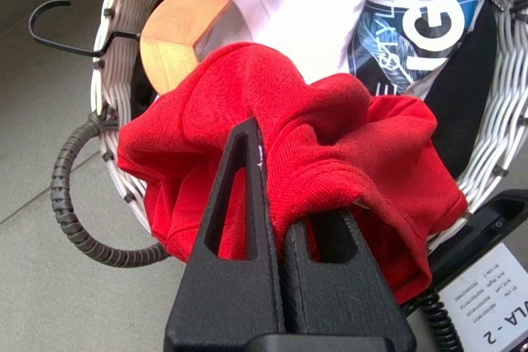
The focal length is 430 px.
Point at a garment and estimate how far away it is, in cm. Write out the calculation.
Position in the image: (457, 96)
Edge pixels: (434, 80), (488, 95)
Apparent size = sqrt((488 - 434)^2 + (95 - 80)^2) = 56 px
True size: about 4.8 cm
Depth = focal length * true size / apparent size = 430 * 4.8 / 56 = 36.9 cm
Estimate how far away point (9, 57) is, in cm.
65.5
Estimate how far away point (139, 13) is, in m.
0.36
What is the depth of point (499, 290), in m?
0.42
